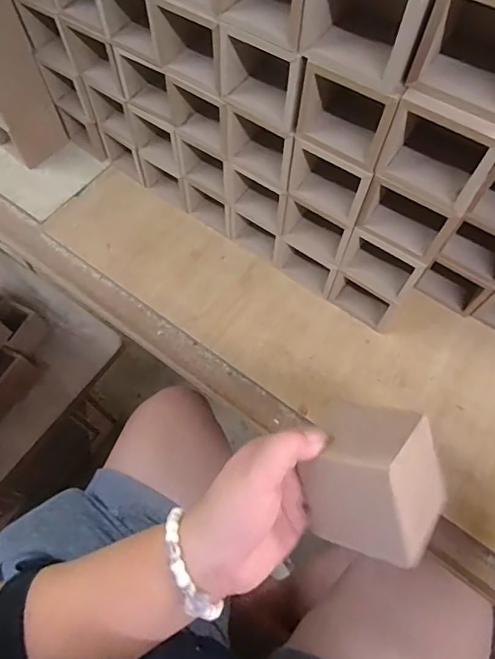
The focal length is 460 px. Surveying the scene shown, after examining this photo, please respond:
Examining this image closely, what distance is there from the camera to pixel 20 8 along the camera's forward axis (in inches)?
15.56

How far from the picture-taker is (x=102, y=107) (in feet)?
1.526

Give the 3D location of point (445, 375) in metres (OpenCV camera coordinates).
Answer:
(0.181, 0.040, 0.438)

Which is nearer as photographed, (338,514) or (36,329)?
(338,514)

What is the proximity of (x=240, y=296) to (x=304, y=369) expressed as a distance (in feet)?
0.315

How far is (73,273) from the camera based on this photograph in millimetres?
485

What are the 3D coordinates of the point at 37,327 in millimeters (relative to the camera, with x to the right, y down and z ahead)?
(-322, -5, 707)

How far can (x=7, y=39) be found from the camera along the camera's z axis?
0.407m

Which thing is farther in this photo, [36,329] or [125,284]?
[36,329]

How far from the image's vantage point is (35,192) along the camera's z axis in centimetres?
51.3

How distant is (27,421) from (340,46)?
2.104ft

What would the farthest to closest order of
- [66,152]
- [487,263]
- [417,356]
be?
[66,152] → [417,356] → [487,263]

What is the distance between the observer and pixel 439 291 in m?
0.462

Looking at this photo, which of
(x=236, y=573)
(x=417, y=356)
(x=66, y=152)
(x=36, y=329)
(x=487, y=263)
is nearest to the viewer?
(x=236, y=573)

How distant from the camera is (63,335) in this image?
29.19 inches

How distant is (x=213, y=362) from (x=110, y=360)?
32.6cm

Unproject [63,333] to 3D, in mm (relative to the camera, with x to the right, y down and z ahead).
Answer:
(-295, 3, 742)

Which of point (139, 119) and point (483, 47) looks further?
point (139, 119)

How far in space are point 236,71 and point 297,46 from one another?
0.228ft

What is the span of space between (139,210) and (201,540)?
1.172 ft

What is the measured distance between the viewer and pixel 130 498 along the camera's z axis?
0.480 meters

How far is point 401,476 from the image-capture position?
0.872 ft

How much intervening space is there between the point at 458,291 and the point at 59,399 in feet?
1.828
